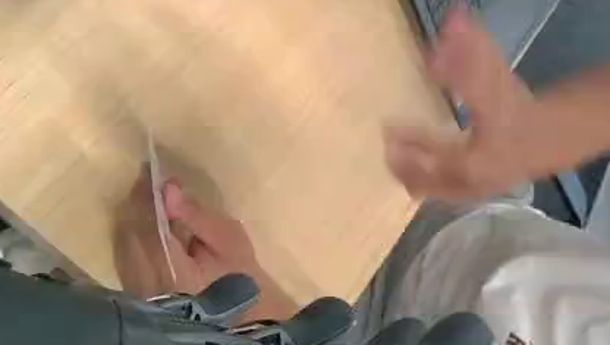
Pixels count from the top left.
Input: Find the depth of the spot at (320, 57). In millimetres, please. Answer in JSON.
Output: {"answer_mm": 580}
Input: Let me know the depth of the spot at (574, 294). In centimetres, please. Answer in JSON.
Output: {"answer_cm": 69.9}
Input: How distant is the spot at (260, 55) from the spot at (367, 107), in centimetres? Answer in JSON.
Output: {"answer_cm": 14.9}
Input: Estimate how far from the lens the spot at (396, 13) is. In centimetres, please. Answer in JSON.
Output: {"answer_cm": 63.9}
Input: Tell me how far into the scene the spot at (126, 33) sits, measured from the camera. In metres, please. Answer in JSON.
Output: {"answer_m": 0.446}
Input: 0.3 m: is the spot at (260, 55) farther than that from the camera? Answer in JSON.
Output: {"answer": true}
